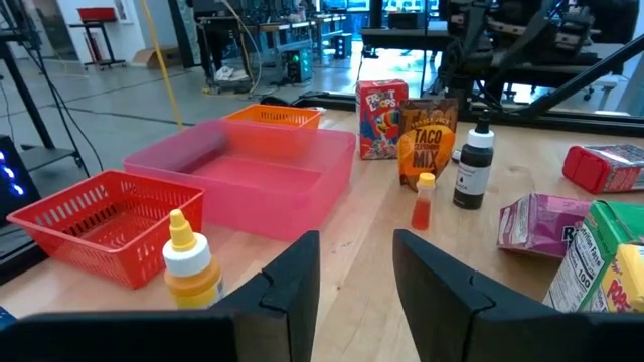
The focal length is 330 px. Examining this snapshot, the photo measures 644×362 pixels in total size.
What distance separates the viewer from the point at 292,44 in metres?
4.812

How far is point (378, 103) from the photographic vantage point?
49.6cm

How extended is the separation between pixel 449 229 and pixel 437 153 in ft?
0.365

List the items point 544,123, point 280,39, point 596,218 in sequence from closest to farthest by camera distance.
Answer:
point 596,218 → point 544,123 → point 280,39

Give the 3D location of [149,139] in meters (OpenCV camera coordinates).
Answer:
(-1.555, -0.400, 2.874)

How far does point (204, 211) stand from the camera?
0.379 meters

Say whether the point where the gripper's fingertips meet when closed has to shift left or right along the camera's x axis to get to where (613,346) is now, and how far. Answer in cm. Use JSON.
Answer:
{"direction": "right", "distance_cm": 2.2}

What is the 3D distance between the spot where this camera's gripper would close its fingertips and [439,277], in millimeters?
41

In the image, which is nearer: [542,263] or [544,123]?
[542,263]

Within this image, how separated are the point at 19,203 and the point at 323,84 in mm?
3413

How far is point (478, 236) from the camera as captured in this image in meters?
0.353

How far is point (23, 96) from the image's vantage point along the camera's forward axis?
91.20 inches

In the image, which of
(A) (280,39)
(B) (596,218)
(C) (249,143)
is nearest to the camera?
(B) (596,218)

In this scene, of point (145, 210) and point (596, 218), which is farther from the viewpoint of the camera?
point (145, 210)

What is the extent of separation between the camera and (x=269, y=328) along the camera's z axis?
48 mm

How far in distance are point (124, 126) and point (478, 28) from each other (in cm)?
356.4

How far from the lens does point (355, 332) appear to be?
9.96 inches

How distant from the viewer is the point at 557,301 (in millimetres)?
217

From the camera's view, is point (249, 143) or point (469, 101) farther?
point (469, 101)

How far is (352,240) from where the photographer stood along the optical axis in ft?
1.159

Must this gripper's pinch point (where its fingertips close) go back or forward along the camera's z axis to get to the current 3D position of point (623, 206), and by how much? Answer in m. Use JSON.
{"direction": "forward", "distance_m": 0.071}

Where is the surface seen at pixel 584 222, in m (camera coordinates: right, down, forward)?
(0.156, 0.023, 0.193)

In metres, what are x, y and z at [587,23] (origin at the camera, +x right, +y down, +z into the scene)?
(0.322, -0.197, 0.395)

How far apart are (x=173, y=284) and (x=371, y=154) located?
0.390m

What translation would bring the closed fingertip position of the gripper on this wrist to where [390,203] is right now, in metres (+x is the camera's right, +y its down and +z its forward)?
(0.075, 0.006, 0.308)

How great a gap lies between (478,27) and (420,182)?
273mm

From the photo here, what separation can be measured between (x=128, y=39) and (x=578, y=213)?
6707 mm
